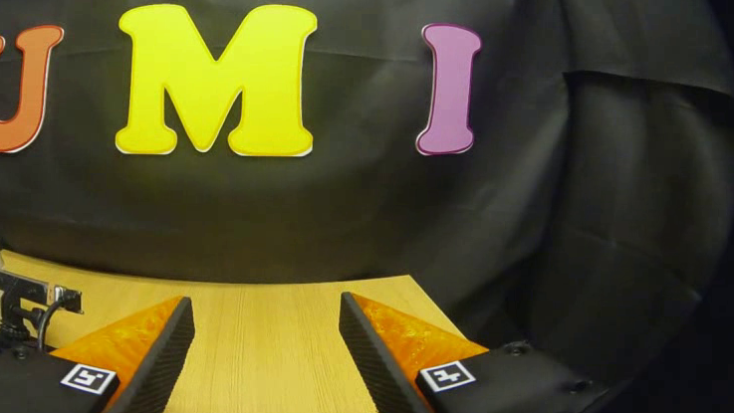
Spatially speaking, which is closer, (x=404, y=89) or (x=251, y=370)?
(x=251, y=370)

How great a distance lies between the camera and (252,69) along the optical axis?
51.7 centimetres

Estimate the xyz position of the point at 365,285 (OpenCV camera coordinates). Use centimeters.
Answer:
(0.5, 24.0, 83.9)

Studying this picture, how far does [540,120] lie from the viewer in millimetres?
847

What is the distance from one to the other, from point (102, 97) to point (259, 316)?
24.69 inches

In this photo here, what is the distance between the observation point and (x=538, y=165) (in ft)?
2.942

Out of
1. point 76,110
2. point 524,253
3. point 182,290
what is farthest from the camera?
point 524,253

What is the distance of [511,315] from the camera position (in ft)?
3.578

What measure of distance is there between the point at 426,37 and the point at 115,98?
2.264 ft

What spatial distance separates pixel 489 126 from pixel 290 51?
542 millimetres

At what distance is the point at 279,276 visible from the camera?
745mm

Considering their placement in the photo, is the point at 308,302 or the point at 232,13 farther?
the point at 308,302

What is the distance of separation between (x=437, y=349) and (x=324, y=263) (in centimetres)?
67.7

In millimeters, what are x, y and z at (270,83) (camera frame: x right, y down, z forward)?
(-176, -267, 540)

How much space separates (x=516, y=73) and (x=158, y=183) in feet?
3.136

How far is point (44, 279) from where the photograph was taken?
460mm

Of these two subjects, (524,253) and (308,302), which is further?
(524,253)

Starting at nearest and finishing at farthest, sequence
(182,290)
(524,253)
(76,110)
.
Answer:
1. (76,110)
2. (182,290)
3. (524,253)

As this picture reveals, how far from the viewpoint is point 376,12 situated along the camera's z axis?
1.860ft

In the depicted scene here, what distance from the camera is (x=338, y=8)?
1.755ft

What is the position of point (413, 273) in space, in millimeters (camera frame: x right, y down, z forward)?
(139, 212, 876)

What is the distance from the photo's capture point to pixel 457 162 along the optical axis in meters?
0.773

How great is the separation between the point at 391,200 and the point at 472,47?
475mm
